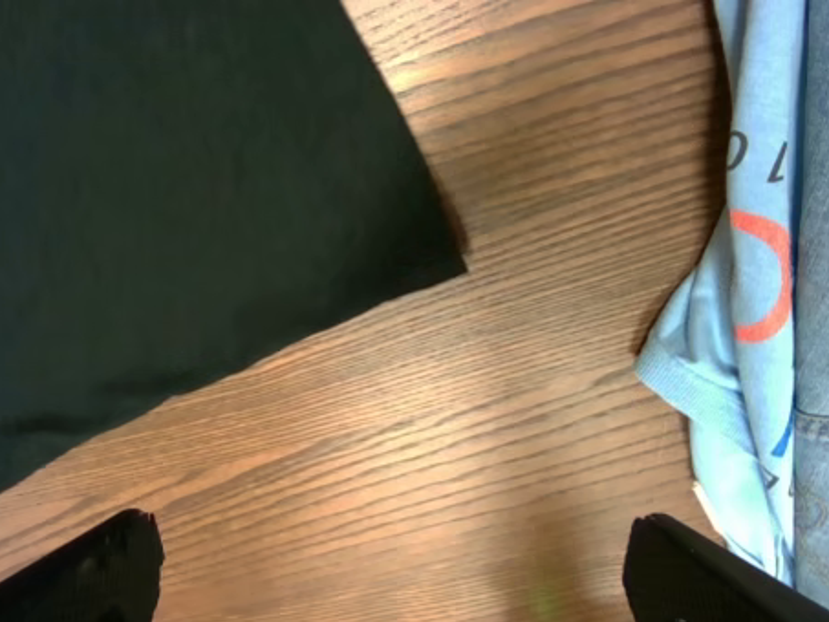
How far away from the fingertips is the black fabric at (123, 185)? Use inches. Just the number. 9.2
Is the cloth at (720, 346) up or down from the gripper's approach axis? down
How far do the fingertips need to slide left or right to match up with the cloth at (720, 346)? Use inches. 5.5 right
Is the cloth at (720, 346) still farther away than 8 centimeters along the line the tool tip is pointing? yes
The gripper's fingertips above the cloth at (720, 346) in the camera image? no
